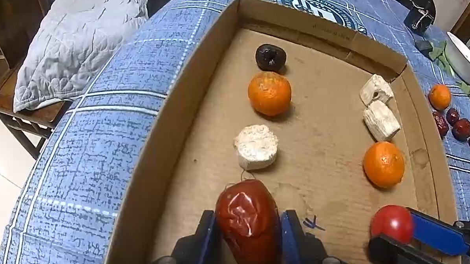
Relative to the white chunk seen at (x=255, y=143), tell me if the tomato seen at (x=392, y=221) is right or left in the image.

Right

Across the image, toward the tomato seen at (x=392, y=221), which way does the dark fruit seen at (x=270, y=57) need to go? Left or right?

Right

Against the tomato seen at (x=392, y=221), is the dark fruit seen at (x=270, y=57) farther from or nearer to the camera? Reply farther or closer.

Farther

From this view, does the white chunk appear wider than 1.1 cm? (Y/N)

Y

Should the white chunk go down or up in the frame in order to reach the dark fruit seen at (x=270, y=57)?

Up

In the frame, which way do you look from the tomato seen at (x=392, y=221) to find the white chunk: down or up?

Up

